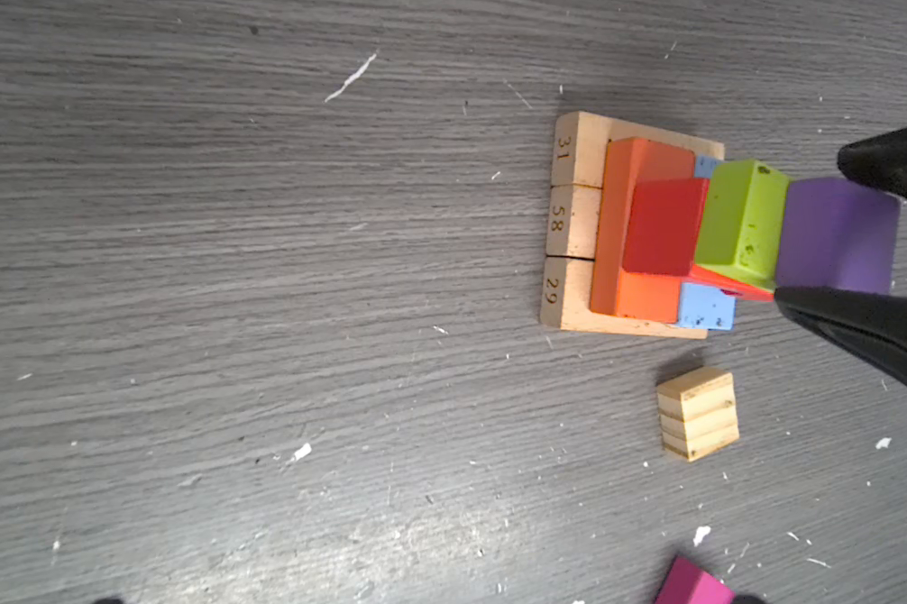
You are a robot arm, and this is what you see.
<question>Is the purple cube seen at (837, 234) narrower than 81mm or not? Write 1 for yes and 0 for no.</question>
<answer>1</answer>
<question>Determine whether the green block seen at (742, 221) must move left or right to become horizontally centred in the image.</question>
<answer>left</answer>
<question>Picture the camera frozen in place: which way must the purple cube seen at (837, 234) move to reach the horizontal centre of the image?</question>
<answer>left</answer>
